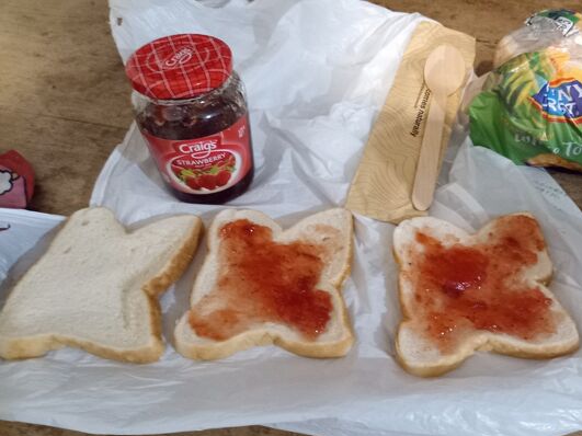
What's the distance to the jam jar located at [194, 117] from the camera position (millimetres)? Approximately 571 millimetres.
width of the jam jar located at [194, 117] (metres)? Just about 0.071 metres.
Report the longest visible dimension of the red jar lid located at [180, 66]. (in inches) 2.6 inches or so.
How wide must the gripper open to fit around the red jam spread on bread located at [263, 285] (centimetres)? Around 8.4 centimetres, I'd say.
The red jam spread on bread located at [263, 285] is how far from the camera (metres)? 0.552 metres from the camera.
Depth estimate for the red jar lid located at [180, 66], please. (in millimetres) Its depth is about 543 millimetres.
